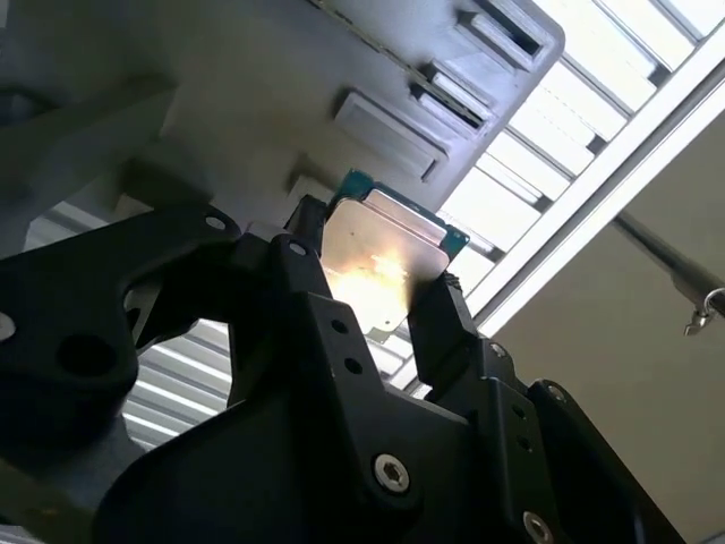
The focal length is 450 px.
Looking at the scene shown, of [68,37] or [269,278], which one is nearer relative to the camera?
[269,278]

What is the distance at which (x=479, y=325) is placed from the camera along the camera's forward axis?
29.8 cm

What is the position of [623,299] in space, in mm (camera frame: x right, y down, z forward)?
(750, 82, 1274)

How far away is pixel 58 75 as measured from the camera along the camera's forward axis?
0.21 metres

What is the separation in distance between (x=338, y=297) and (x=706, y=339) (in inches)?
63.62

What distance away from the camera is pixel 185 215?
4.03 inches

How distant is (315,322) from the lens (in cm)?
8.3

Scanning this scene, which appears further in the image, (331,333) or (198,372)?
(198,372)

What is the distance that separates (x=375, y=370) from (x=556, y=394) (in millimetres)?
57

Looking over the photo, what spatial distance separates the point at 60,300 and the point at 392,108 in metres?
0.18

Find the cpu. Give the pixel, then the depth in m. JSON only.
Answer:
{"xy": [381, 244], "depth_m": 0.140}

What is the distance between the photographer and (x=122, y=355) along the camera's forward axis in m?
0.06

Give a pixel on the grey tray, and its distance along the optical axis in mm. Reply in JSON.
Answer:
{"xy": [340, 67], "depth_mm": 209}

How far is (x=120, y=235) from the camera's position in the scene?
8.6cm

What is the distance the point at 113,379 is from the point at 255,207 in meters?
0.19

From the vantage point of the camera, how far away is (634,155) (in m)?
0.24

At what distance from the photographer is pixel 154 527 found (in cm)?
5.0

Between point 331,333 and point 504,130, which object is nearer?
point 331,333

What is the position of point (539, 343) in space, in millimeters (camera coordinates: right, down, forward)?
(543, 222, 1362)
